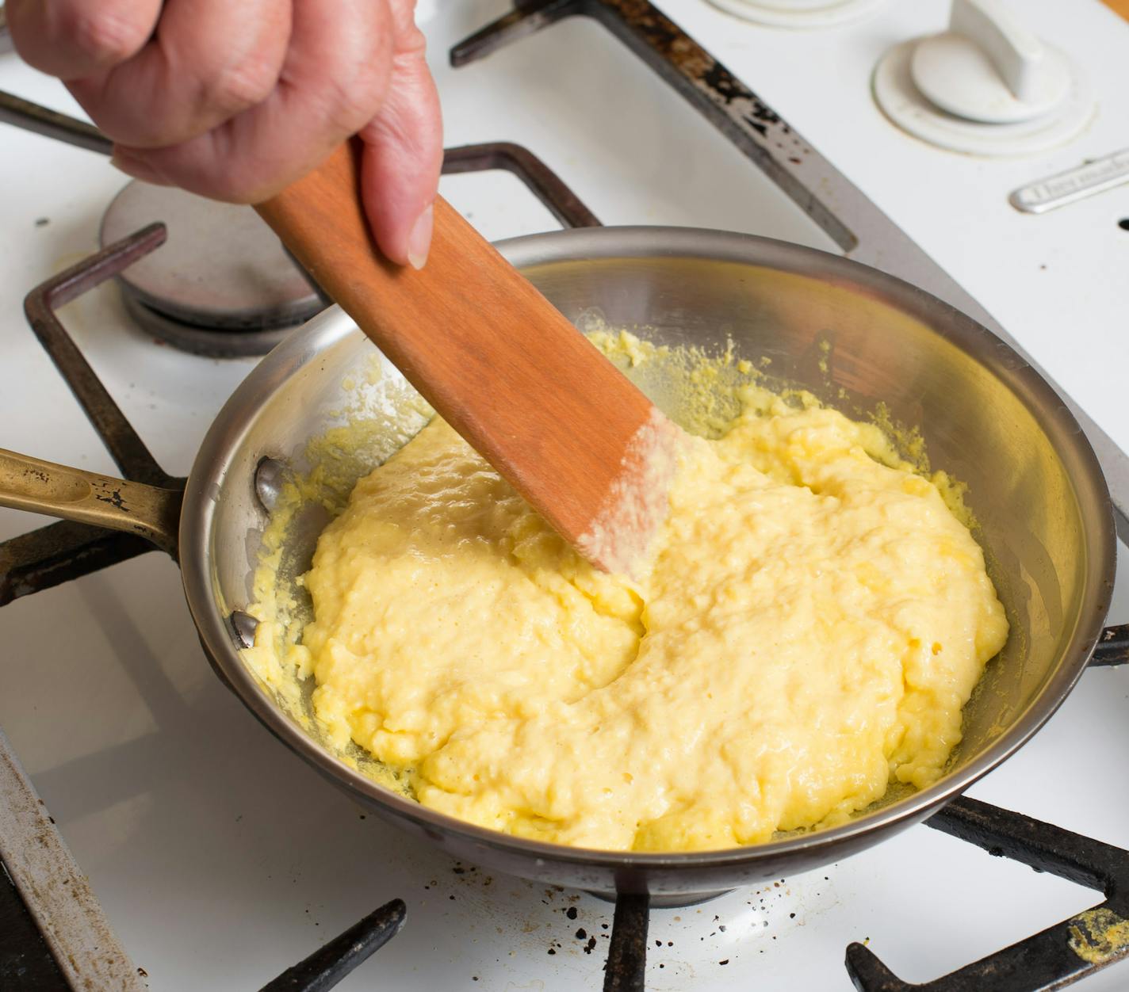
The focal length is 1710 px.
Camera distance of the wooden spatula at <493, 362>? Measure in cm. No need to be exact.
Close to 46 cm.

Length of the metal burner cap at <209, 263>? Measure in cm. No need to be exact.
About 8 cm.

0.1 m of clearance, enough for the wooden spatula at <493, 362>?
yes

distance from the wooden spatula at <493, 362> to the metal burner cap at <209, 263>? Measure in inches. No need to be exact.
I'd say 7 in.

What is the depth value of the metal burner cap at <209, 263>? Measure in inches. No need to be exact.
I'd estimate 23 in.

